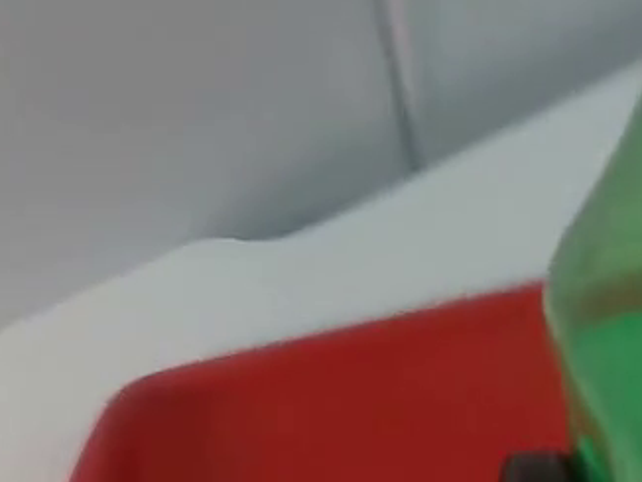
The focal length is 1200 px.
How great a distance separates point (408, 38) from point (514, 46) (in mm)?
71

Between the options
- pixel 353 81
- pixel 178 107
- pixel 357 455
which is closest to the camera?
pixel 357 455

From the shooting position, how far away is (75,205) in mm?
576

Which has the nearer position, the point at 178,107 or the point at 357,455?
the point at 357,455

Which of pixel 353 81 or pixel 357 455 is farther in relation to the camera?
pixel 353 81

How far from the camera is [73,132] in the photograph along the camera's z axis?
54.7cm

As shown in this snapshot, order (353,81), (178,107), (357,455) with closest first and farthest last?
(357,455) < (178,107) < (353,81)

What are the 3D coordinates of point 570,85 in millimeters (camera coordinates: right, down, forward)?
(141, -88, 678)

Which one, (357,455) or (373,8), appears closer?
(357,455)

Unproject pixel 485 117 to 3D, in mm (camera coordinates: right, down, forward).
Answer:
(91, -69, 664)

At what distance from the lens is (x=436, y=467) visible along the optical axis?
0.50m

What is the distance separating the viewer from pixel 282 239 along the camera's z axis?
60.5 centimetres

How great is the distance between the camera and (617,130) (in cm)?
61.8

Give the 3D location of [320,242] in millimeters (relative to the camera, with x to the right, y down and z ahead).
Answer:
(0, 1, 600)

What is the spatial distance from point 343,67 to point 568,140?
0.400 feet

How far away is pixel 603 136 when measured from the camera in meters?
0.61

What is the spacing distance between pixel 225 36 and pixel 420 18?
10.6cm

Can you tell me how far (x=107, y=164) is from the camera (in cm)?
56.7

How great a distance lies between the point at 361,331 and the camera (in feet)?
1.80

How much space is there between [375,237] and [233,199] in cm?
7.7

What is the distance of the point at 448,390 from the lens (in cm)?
52.6

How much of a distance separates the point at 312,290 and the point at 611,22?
0.771 feet

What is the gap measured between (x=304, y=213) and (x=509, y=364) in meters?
0.17
